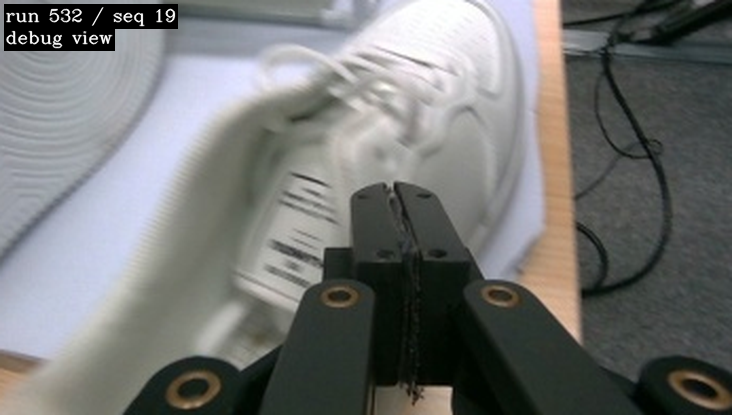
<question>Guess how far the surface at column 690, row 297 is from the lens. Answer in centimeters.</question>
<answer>Approximately 86.0 cm</answer>
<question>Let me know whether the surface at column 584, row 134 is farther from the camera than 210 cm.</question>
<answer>No</answer>
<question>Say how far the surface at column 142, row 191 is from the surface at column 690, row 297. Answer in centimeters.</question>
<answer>Approximately 95.5 cm</answer>
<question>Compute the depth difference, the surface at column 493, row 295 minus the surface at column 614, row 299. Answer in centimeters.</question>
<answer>Approximately -79.1 cm</answer>
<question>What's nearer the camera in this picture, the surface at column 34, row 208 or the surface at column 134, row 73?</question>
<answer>The surface at column 34, row 208</answer>
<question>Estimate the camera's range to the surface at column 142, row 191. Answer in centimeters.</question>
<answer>Approximately 25.4 cm</answer>
